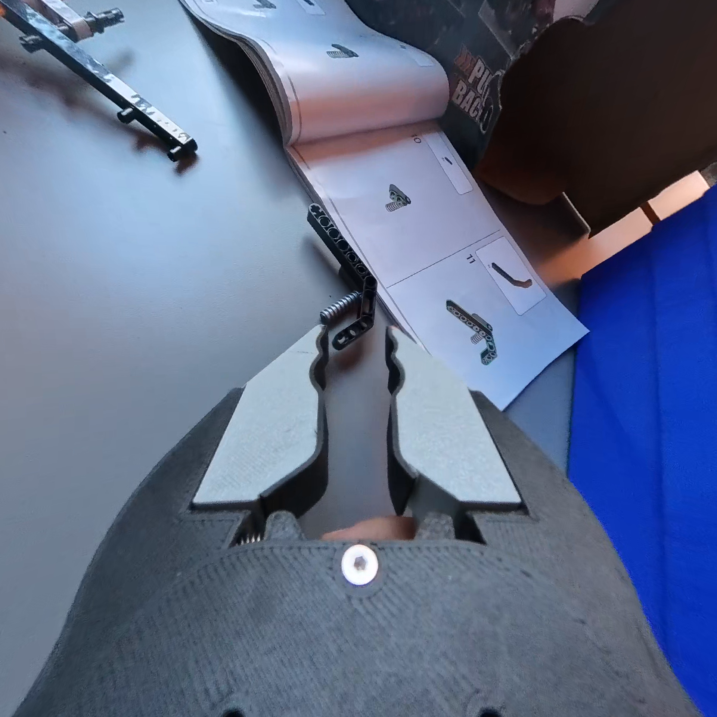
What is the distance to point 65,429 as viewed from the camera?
114mm

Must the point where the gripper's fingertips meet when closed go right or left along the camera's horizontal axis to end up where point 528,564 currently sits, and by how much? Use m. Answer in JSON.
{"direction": "right", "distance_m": 0.031}

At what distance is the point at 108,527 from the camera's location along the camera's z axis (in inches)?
4.32

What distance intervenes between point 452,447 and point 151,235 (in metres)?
0.161

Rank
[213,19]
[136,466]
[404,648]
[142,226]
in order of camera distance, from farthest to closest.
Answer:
1. [213,19]
2. [142,226]
3. [136,466]
4. [404,648]

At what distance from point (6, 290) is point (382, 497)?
0.179 meters

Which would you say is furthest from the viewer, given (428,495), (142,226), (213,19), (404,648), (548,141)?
(548,141)

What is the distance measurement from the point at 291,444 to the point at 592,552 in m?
0.065

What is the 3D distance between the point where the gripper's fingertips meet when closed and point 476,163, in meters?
0.174

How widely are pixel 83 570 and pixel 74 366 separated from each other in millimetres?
74

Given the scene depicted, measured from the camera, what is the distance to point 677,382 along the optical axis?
5.79 inches

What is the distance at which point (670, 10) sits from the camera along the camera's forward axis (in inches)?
5.54

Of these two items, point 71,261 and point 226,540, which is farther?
point 71,261

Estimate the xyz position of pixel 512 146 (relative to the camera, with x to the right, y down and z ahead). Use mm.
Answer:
(119, -164, 233)

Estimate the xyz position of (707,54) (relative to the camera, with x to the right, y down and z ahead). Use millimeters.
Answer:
(174, -152, 150)

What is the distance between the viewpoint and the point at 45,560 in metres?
0.102

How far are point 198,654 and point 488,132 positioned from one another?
10.59 inches

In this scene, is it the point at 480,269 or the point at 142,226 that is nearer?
the point at 142,226

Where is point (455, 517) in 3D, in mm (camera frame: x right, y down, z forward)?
(20, 34, 64)

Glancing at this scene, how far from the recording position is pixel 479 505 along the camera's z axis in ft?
0.207

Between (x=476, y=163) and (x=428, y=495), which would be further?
(x=476, y=163)

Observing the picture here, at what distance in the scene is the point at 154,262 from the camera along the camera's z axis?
0.460ft

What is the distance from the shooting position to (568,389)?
8.09 inches

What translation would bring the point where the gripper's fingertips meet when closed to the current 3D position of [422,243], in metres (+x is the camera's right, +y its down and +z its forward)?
(0.041, -0.060, 0.040)

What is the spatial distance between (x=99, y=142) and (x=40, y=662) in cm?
21.0

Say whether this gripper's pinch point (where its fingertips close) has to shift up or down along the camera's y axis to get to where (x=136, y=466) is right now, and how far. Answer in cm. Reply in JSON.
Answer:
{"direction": "down", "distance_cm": 5.6}

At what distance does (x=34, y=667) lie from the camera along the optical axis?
95 millimetres
